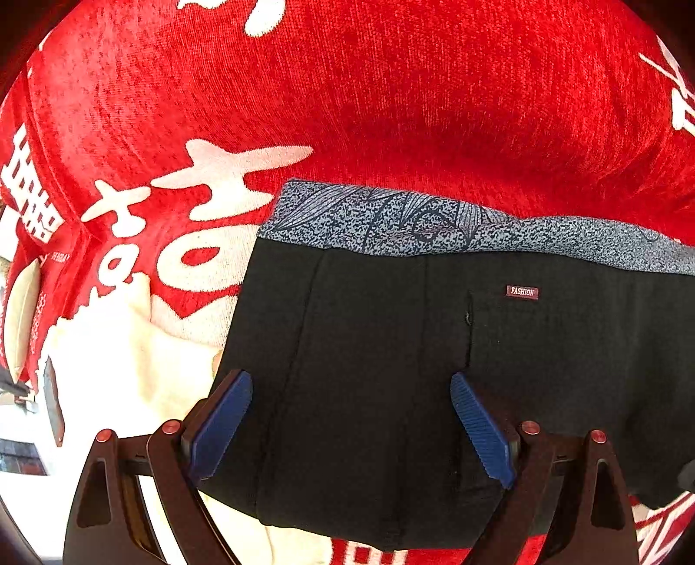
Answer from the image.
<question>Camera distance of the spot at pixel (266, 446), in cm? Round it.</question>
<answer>Its depth is about 11 cm.</answer>
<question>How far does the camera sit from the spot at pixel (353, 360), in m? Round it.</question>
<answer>About 0.13 m.</answer>
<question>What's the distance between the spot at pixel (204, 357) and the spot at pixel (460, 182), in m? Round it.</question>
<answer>Best guess: 0.22 m.</answer>
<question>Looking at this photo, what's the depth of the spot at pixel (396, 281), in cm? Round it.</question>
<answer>The depth is 14 cm.</answer>
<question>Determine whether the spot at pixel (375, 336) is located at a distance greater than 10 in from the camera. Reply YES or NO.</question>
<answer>NO</answer>
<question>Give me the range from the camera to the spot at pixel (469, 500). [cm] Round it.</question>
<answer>The spot at pixel (469, 500) sits about 9 cm away.</answer>
